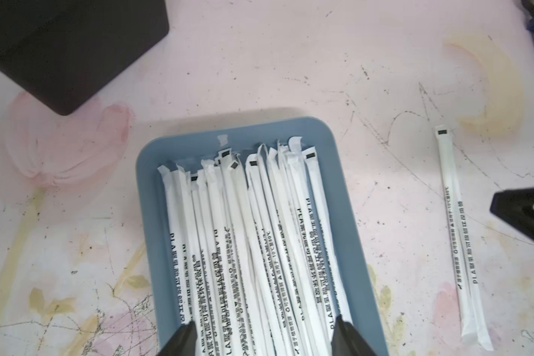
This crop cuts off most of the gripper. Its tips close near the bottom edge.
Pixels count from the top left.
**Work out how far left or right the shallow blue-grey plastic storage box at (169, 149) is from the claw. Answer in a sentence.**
In the left-right direction, the shallow blue-grey plastic storage box at (169, 149) is displaced from the claw by 88 mm to the left.

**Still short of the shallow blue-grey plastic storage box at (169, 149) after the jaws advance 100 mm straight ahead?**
yes

